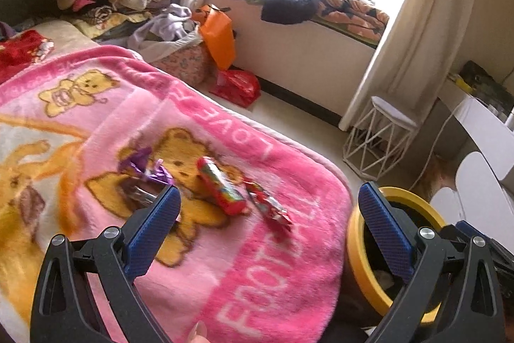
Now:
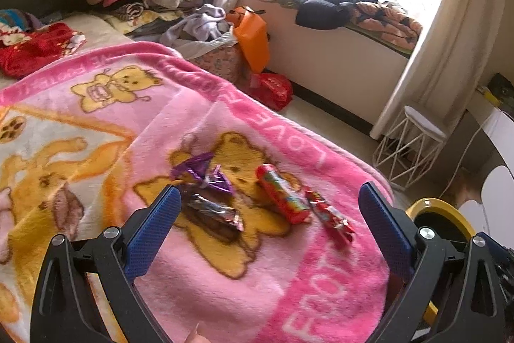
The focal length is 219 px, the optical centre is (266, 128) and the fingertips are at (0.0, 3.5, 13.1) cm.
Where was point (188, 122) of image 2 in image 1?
[137, 120]
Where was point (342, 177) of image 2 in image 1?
[289, 168]
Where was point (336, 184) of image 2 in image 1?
[281, 175]
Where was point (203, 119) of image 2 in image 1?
[151, 117]
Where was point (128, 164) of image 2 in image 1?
[80, 162]
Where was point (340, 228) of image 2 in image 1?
[279, 219]
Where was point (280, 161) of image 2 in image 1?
[223, 154]
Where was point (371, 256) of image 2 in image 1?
[317, 248]
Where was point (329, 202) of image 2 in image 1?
[271, 193]
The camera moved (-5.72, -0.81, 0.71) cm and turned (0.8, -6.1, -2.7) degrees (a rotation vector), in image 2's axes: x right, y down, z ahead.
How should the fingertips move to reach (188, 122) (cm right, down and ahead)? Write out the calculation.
Same point in image 1: (137, 120)
Lens distortion: too large to triangulate
Depth by eye ≈ 35.1 cm
Right of the camera ≈ -13.1 cm
Down from the camera ≈ -1.0 cm
From the fingertips = (right, down, depth) − fingertips = (-13.1, -1.0, 35.1) − (0.0, 3.5, 13.1) = (-13.1, -4.5, 22.0) cm
Between the fingers? no
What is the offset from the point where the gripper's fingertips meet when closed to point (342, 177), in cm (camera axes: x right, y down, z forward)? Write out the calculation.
Same point in image 1: (289, 168)
Lens distortion: too large to triangulate
Depth by eye ≈ 35.3 cm
Right of the camera ≈ 13.0 cm
Down from the camera ≈ 8.4 cm
From the fingertips = (right, down, depth) − fingertips = (13.0, 8.4, 35.3) − (0.0, 3.5, 13.1) = (13.0, 4.9, 22.2) cm
Between the fingers? no
